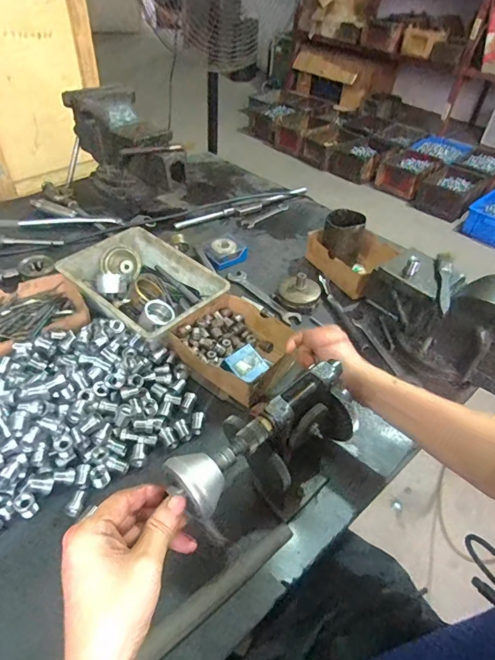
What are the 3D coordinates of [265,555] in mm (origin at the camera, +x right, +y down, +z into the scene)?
(19, 238, 432)

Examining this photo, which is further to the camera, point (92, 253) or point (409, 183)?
point (409, 183)

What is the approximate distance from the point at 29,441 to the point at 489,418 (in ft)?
1.651

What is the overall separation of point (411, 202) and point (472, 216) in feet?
1.176

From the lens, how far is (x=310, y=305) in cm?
72.5

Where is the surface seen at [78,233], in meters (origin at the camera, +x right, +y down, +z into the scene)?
(-0.356, -0.203, 0.862)

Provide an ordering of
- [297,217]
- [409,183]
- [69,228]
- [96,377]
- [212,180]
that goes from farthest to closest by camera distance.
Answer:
[409,183] > [212,180] > [297,217] > [69,228] > [96,377]

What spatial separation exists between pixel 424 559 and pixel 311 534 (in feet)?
2.395

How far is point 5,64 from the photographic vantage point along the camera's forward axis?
5.565ft

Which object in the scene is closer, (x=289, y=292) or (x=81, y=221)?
(x=289, y=292)

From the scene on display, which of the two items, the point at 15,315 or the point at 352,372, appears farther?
the point at 15,315

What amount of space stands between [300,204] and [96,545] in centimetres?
90.9

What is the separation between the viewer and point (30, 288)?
2.208 feet

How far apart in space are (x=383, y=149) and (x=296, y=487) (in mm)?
2646

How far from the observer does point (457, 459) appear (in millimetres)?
441

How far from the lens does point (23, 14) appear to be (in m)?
1.644

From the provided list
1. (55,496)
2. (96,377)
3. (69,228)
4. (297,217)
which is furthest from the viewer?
(297,217)

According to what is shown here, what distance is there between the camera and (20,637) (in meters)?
0.381

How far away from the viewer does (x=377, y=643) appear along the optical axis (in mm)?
429

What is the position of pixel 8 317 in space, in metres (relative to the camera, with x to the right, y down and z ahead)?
(-0.367, -0.019, 0.628)

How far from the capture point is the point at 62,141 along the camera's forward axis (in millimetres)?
2021

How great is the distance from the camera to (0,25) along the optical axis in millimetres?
1609

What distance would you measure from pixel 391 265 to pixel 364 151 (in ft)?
7.373
